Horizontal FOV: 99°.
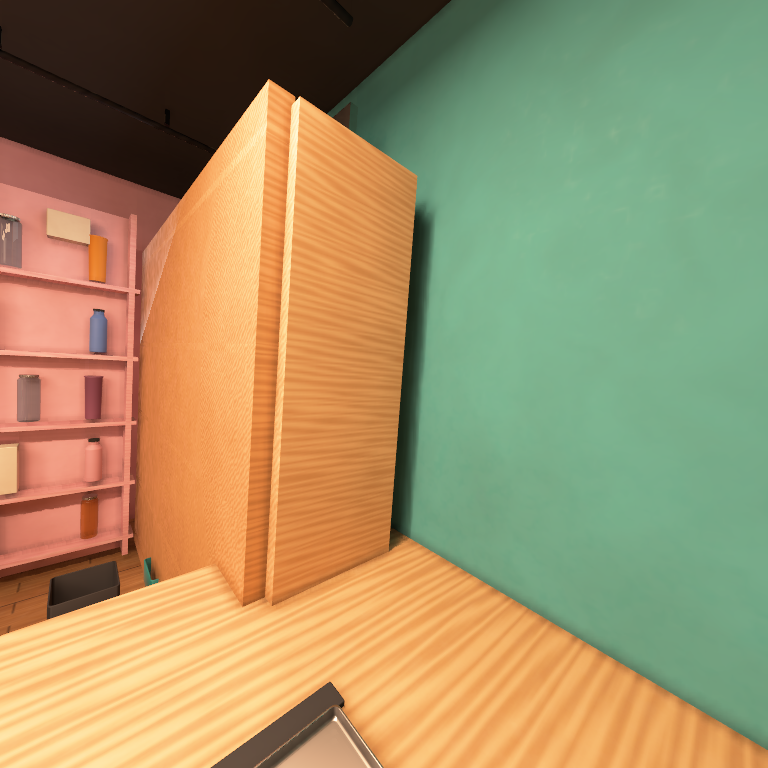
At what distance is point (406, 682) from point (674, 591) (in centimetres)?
70.4

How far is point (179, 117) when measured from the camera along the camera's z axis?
6.986 ft

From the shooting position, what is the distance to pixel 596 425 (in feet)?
3.102

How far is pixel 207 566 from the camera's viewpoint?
117.2cm

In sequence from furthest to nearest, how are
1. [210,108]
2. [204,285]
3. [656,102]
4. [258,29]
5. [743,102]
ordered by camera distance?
[210,108]
[258,29]
[204,285]
[656,102]
[743,102]

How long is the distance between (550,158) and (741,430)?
925 millimetres

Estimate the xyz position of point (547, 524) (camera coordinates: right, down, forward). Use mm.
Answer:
(520, 447, 1040)

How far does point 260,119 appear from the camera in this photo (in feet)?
3.096

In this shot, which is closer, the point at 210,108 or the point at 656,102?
the point at 656,102

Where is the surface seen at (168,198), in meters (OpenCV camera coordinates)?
(-2.121, -1.825, 3.218)

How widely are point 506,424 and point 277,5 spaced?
1.996 meters

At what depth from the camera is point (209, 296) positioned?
1289 mm

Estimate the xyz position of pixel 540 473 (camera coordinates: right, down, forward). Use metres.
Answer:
(0.506, 0.289, 1.058)

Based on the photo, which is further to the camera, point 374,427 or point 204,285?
point 204,285

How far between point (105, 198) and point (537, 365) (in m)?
3.844

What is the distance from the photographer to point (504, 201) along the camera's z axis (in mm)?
1159

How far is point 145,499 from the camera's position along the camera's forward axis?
2395 mm

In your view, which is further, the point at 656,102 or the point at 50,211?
the point at 50,211

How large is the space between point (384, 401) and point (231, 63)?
6.442 ft

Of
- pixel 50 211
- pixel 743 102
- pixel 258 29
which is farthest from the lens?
pixel 50 211

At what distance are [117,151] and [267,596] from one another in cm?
338.3

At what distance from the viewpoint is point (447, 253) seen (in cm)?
133.6

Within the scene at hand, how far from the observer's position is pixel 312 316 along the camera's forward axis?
1.009 m
